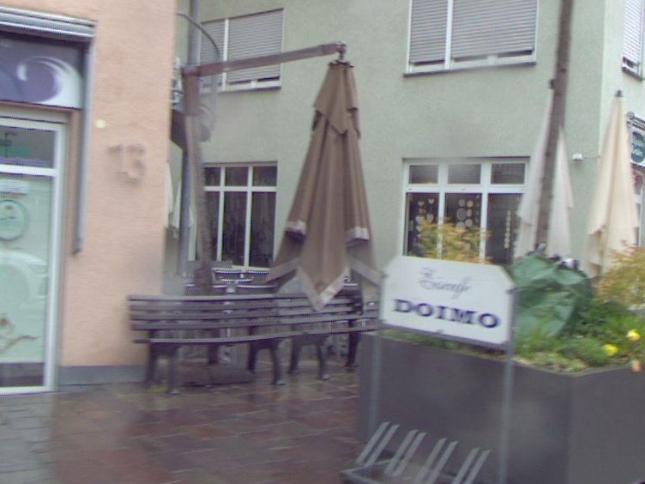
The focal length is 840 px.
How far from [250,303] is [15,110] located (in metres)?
3.04

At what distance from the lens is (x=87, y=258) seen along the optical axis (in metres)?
7.02

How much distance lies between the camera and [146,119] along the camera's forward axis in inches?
286

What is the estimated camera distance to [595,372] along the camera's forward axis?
16.2 ft

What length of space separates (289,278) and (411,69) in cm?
541

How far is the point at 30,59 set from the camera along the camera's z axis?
21.9 ft

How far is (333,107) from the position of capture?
28.2 ft

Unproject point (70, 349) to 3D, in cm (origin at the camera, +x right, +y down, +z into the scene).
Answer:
(-212, 87, 693)

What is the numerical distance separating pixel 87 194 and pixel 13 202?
617mm

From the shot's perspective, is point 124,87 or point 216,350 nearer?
point 124,87

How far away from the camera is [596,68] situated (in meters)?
12.5

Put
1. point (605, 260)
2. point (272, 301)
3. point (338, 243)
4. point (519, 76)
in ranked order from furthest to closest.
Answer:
point (519, 76) → point (338, 243) → point (272, 301) → point (605, 260)

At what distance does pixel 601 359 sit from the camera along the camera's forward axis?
5138 millimetres

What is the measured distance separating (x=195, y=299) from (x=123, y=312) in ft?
2.14

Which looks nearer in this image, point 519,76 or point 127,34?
point 127,34

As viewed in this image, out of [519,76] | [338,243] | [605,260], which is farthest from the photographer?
[519,76]

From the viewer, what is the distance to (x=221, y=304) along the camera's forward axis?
25.2 feet

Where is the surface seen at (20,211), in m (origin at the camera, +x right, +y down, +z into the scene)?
(-2.55, -0.25, 6.90)

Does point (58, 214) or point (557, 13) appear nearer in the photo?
point (557, 13)

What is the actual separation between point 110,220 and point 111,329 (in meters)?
0.90

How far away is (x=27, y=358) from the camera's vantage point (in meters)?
6.91

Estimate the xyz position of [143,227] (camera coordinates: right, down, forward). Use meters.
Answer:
(-1.58, -0.12, 7.26)

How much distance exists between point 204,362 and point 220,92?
1013 cm
